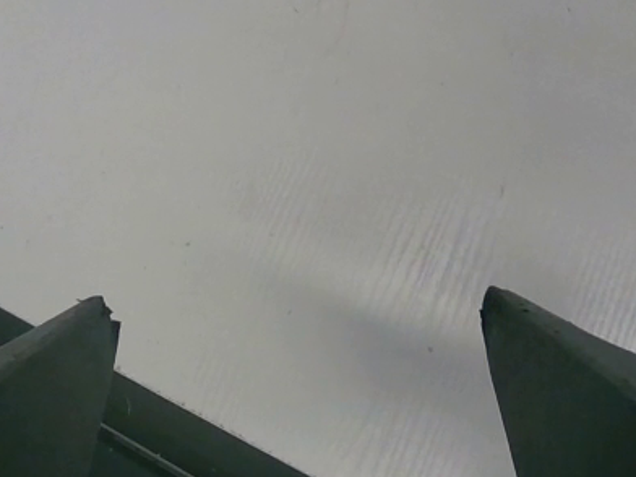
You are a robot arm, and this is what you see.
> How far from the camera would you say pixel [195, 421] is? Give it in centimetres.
Pixel [195, 421] sits about 34.4 centimetres away.
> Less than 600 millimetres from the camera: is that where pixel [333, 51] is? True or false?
True.
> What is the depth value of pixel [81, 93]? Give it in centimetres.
I'd estimate 38.3 centimetres.
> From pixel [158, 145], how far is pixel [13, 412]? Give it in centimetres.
Estimated: 28.4 centimetres.
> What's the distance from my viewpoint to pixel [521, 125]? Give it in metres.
Roughly 0.308 metres from the viewpoint.
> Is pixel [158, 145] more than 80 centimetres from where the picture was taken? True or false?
False.
